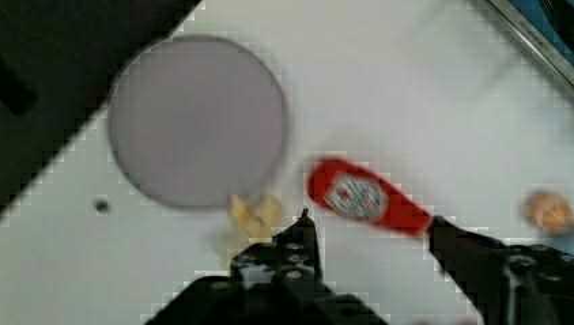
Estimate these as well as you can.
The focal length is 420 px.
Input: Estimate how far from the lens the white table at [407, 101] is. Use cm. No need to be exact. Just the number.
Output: 59
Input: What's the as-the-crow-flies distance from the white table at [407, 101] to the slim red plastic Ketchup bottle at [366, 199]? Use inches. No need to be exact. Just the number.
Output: 6
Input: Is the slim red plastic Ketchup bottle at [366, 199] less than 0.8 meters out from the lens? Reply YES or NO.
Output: YES
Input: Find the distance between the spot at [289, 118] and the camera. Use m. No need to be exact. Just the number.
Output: 0.58
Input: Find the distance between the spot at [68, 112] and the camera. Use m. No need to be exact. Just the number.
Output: 1.23
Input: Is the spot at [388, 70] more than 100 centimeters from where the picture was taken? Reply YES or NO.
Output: NO
